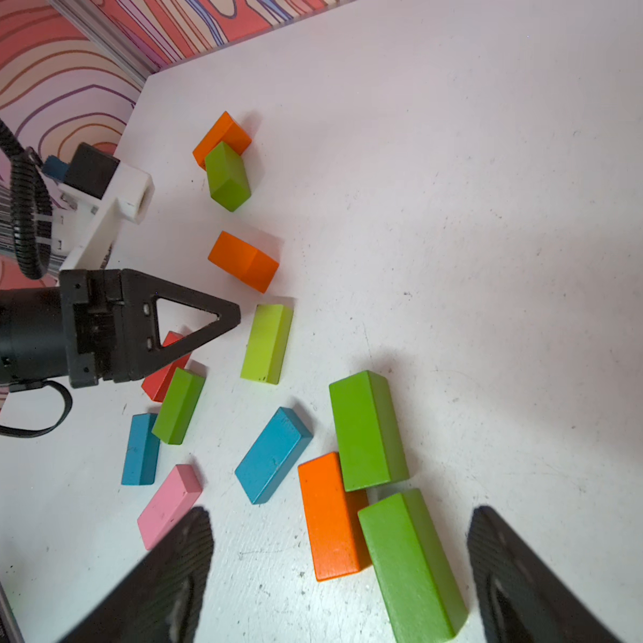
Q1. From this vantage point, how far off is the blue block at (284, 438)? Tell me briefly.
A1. It's roughly 10.1 in from the lens.

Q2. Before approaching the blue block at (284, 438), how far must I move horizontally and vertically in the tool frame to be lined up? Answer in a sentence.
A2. It's 1.7 in left and 3.8 in down in the gripper's frame.

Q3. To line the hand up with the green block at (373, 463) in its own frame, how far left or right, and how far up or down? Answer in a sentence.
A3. It's 0.6 in right and 2.7 in down in the gripper's frame.

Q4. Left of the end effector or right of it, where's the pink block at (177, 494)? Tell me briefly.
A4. The answer is left.

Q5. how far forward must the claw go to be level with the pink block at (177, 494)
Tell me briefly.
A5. That'd be 5.5 in.

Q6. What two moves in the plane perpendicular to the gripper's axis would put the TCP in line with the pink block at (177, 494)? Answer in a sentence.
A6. It's 5.4 in left and 6.4 in down in the gripper's frame.

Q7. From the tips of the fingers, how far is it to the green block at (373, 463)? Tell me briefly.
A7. I estimate 4.3 in.

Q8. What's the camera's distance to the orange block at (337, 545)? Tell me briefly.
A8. Roughly 7.9 in.

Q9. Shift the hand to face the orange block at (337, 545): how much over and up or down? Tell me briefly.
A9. 0.2 in left and 4.2 in down, roughly.

